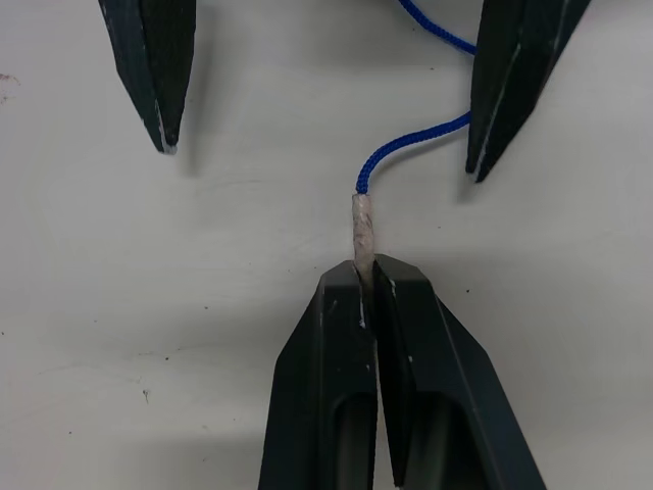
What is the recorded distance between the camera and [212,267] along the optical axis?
0.106 m

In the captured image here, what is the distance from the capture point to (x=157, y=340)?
106 millimetres

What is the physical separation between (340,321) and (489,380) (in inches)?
1.01

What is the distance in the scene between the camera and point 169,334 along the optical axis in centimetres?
10.6

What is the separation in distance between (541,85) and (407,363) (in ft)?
0.193

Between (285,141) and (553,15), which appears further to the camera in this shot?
(285,141)

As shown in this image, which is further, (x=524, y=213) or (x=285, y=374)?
(x=524, y=213)

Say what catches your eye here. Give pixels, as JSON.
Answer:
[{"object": "lace", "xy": [409, 139]}]

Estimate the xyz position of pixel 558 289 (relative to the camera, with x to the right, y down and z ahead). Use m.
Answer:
(0.061, 0.012, 0.104)

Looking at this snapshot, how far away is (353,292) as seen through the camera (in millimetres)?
75

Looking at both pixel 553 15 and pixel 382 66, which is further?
pixel 382 66

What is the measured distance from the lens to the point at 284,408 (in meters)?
0.060

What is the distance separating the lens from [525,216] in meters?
0.106

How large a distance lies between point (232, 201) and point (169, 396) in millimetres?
54

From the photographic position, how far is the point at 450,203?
0.106 meters

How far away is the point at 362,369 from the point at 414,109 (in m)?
0.074

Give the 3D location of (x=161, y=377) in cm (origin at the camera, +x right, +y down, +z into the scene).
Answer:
(-4.4, 3.6, 10.5)

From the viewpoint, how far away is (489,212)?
0.348ft
